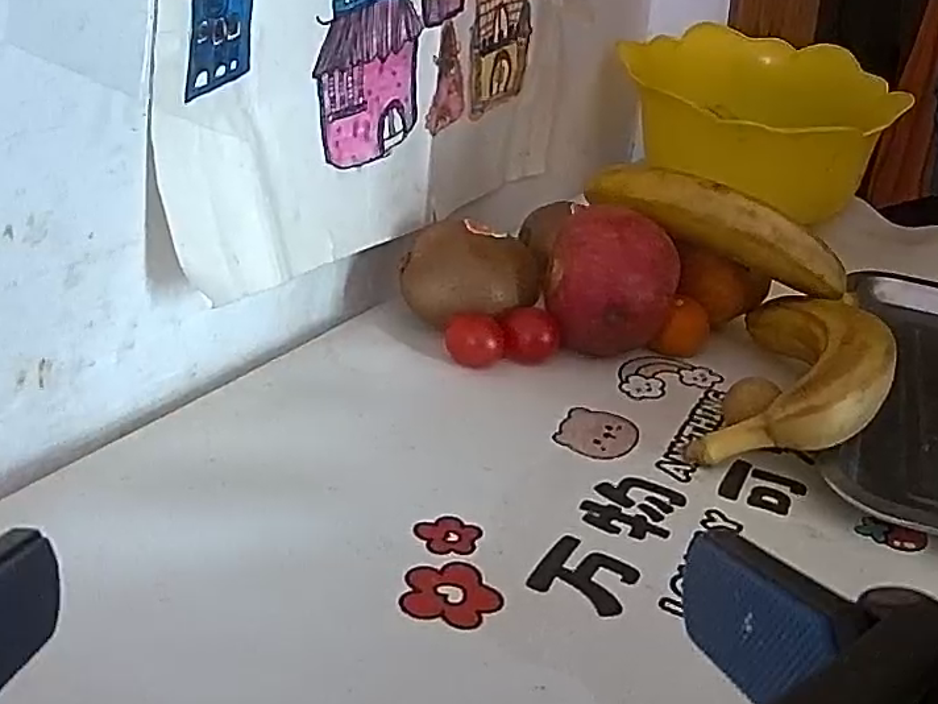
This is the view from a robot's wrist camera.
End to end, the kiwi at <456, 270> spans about 2.6in.
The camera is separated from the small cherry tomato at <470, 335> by 17.0in.
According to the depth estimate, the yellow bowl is 23.8in from the camera.
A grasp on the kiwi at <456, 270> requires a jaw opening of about 1.8in.
